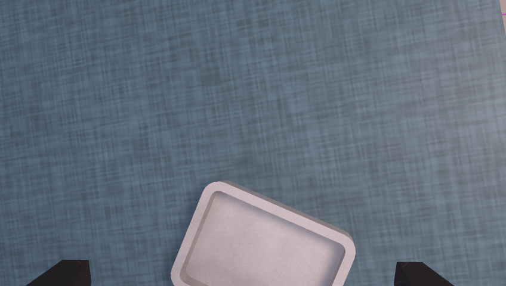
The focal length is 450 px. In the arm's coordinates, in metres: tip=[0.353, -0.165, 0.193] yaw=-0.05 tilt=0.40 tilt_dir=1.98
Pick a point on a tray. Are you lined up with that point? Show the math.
Tray: pixel (259, 243)
Going straight down, the gripper lands at: (293, 202)
Error right in the picture: about -0.021 m
Error up in the picture: about -0.027 m
Picture right, in the arm's axes = (cos(yaw), sin(yaw)) = (cos(-0.05), sin(-0.05)) = (0.999, -0.050)
Picture up, in the arm's axes = (-sin(yaw), cos(yaw)) = (0.050, 0.999)
Move = error right * picture right + error up * picture up = -0.021 * (0.999, -0.050) + (-0.027) * (0.050, 0.999) = (-0.022, -0.026) m
New position = tip + move = (0.353, -0.165) + (-0.022, -0.026) = (0.331, -0.191) m
Length of the move = sqrt((-0.022)^2 + (-0.026)^2) = 0.034 m
Lined up (within 0.02 m)? 0.034 >= 0.02, so no
